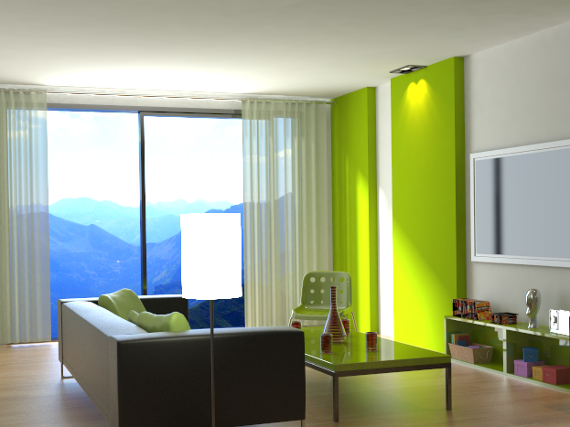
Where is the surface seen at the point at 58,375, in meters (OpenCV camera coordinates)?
(-1.82, 1.30, 6.39)

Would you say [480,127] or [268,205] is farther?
[268,205]

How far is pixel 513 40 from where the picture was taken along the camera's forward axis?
21.8ft

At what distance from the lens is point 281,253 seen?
30.0 feet

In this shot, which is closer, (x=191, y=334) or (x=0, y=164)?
(x=191, y=334)

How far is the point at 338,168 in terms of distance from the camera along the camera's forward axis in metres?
9.38

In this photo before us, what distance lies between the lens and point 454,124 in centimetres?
724

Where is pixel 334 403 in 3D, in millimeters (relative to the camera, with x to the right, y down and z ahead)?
(295, 1138, 4843)

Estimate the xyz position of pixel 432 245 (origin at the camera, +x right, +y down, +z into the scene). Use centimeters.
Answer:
(136, 30, 757)

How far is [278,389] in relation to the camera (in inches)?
167

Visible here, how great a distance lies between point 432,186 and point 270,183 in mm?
2178

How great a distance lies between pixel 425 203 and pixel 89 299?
3.27m

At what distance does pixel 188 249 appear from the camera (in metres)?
3.76

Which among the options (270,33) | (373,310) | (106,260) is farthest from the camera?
(106,260)

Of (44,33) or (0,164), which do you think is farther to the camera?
(0,164)

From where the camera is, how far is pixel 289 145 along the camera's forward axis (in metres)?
9.20

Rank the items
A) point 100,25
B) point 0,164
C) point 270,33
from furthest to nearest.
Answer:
point 0,164 → point 270,33 → point 100,25

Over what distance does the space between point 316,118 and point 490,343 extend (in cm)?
355

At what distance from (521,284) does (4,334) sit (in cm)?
497

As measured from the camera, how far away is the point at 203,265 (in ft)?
12.2

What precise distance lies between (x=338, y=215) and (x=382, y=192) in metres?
0.90

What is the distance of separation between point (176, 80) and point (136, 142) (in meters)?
6.98

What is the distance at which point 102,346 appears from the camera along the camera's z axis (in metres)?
4.36
